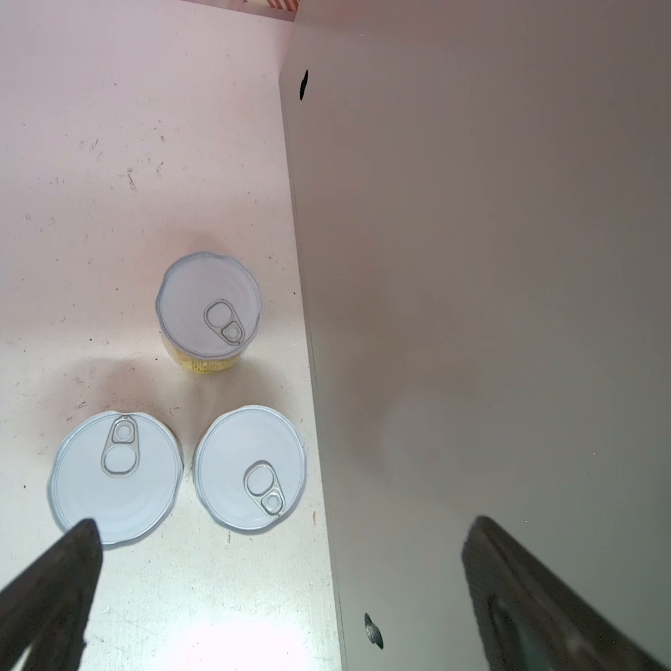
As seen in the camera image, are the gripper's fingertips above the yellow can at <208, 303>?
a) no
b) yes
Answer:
a)
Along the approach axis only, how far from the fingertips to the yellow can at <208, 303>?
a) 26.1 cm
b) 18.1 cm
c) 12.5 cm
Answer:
b)
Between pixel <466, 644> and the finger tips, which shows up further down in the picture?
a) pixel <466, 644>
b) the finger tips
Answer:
a)
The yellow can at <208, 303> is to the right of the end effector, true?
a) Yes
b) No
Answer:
b)
